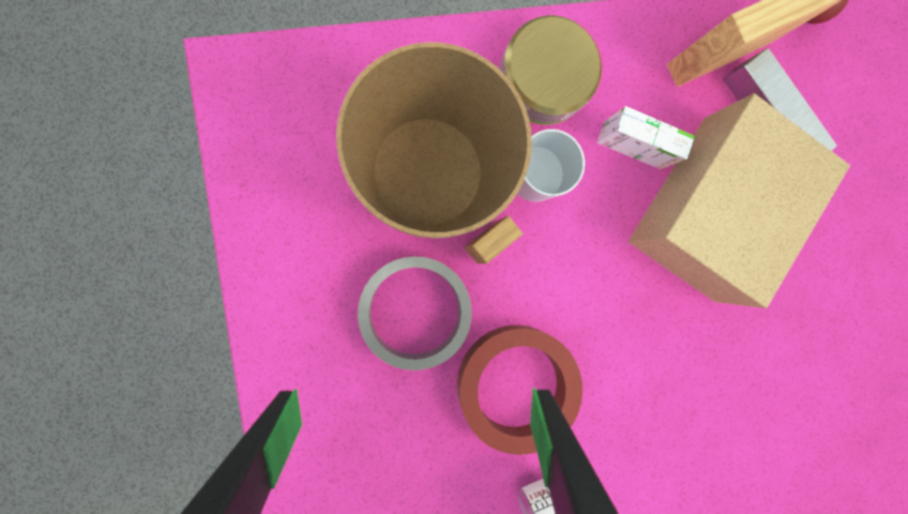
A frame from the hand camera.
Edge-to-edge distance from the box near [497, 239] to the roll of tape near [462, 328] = 21 millimetres
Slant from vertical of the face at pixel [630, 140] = 2 deg
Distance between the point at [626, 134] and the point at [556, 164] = 63 millimetres
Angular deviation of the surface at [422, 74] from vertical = 6 deg
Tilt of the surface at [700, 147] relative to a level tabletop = 90 deg
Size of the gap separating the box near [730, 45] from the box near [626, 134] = 58 millimetres
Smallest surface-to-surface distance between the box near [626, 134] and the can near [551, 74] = 26 millimetres
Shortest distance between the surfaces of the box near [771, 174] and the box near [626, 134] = 10 millimetres
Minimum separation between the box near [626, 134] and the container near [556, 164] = 39 millimetres
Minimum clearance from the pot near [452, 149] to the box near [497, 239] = 12 millimetres
